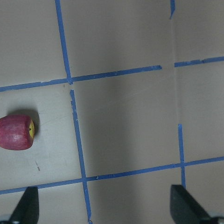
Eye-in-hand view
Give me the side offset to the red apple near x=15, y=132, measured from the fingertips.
left 6.0 inches
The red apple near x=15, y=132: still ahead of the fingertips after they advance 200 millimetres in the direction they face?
yes
